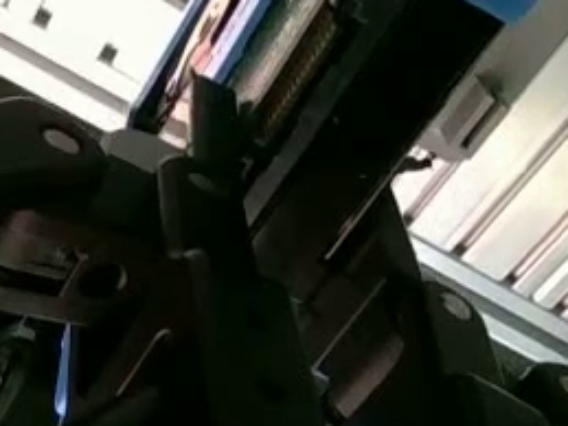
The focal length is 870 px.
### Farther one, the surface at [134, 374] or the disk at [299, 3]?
the disk at [299, 3]

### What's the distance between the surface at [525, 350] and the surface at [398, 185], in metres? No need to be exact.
approx. 0.15 metres

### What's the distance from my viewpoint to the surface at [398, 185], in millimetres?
approx. 511 millimetres

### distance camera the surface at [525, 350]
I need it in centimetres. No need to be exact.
approx. 57 centimetres

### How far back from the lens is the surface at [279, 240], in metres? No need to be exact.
approx. 0.14 metres

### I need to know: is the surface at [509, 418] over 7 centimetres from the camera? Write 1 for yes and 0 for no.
1

